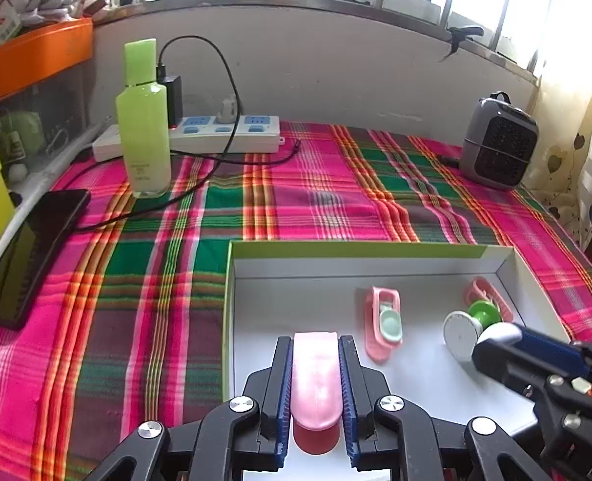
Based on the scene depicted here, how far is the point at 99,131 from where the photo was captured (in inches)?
17.30

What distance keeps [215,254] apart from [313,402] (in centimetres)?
15.8

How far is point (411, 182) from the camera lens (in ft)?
1.155

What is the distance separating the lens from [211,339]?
173 millimetres

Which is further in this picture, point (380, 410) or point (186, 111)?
point (186, 111)

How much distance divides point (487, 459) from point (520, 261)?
0.745ft

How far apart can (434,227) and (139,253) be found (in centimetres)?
27.6

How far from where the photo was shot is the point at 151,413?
133mm

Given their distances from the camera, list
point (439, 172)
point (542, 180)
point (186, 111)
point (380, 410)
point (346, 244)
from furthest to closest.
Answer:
point (542, 180)
point (186, 111)
point (439, 172)
point (346, 244)
point (380, 410)

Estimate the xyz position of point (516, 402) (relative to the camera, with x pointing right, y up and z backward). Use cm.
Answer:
(15.5, -11.1, -14.6)

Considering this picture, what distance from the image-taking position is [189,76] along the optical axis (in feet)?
1.494

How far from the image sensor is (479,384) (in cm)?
15.9

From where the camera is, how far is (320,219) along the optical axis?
27.0 centimetres

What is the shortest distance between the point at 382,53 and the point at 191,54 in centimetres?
34.1

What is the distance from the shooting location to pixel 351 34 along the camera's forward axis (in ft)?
1.447

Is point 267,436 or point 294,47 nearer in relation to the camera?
point 267,436

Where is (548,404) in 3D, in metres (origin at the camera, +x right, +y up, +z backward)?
(0.095, -0.060, -0.070)

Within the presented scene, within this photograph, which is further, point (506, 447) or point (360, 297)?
point (360, 297)

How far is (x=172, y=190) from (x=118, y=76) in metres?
0.348

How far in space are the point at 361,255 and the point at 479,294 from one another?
100mm

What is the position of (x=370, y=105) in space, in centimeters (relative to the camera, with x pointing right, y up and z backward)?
(14.1, 26.7, -53.4)

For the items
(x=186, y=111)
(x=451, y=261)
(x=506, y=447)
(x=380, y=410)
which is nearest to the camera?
(x=506, y=447)

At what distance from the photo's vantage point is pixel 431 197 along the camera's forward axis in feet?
1.075
